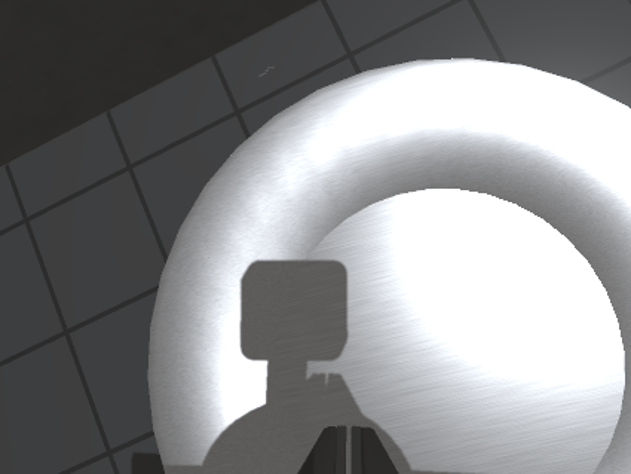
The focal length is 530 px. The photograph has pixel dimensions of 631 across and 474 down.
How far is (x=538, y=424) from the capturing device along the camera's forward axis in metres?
0.187

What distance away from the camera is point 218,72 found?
22.5 cm

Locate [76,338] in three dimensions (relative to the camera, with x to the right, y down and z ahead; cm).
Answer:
(-10.0, 4.2, 23.1)

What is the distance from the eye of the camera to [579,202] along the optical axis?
0.184 meters

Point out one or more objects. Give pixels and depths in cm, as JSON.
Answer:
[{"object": "plate", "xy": [477, 326], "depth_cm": 19.3}]

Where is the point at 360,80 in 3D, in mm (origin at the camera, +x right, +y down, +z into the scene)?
(17, -59, 197)

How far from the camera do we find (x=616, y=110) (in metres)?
0.177

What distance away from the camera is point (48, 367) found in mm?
233

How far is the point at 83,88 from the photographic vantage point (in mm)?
850

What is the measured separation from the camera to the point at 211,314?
0.207 meters

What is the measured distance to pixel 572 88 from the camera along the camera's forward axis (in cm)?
18.0
